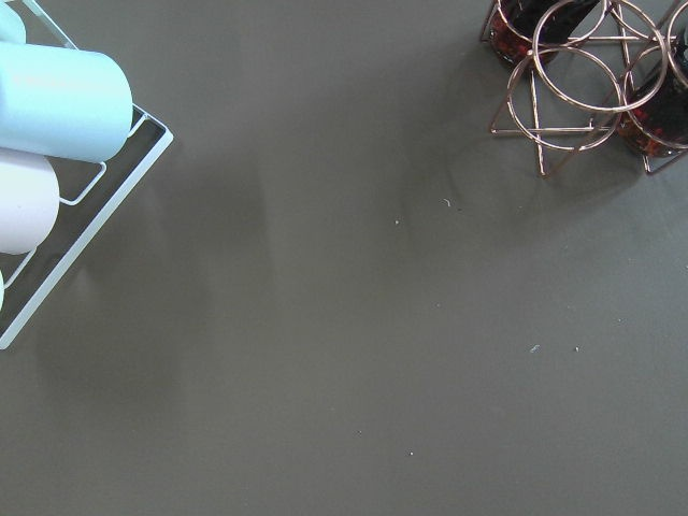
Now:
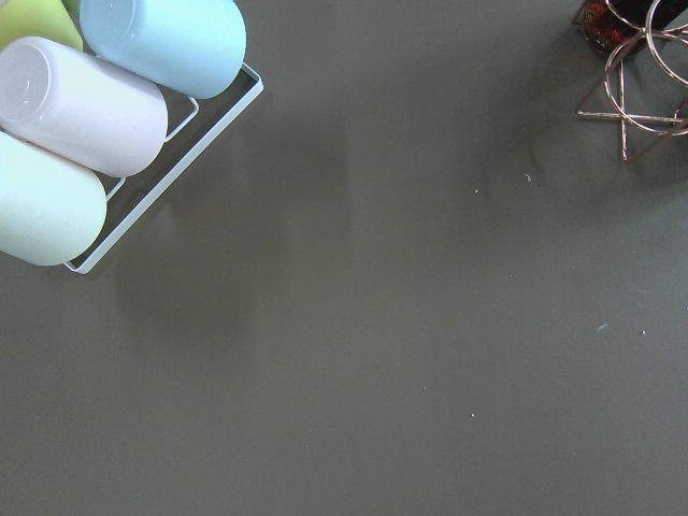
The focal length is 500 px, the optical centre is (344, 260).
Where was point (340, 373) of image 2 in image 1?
[273, 424]
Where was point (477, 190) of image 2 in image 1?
[398, 221]
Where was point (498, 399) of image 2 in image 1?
[436, 434]
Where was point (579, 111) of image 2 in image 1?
[493, 129]
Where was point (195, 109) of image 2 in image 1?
[102, 167]
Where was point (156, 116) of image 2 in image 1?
[44, 189]
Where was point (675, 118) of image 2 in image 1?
[589, 127]
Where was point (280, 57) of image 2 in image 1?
[187, 103]
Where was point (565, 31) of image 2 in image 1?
[474, 49]
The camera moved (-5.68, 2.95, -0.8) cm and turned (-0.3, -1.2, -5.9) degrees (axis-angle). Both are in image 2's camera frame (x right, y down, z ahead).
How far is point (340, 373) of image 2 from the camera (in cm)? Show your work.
In image 1: (273, 424)
Lens distortion: small
With the camera's turn undone = (273, 424) rotated by (0.3, 1.2, 5.9) degrees = (267, 413)
Parallax in x = 267 - 340 = -73 px
Pixels from centre = 267 - 344 = -77 px
Depth = (focal length * move right - pixels from centre * move ahead) / parallax = (500 * (-5.68) - (-77) * (-0.8)) / (-73) = (-2840 - 61.6) / (-73) = -2901.6 / (-73) = 39.7 cm
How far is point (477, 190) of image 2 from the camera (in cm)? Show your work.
In image 1: (398, 221)
Lens distortion: small
With the camera's turn undone = (398, 221) rotated by (0.3, 1.2, 5.9) degrees = (412, 225)
Parallax in x = 412 - 477 = -65 px
Pixels from centre = 412 - 344 = 68 px
Depth = (focal length * move right - pixels from centre * move ahead) / parallax = (500 * (-5.68) - 68 * (-0.8)) / (-65) = (-2840 - (-54.4)) / (-65) = -2785.6 / (-65) = 42.9 cm
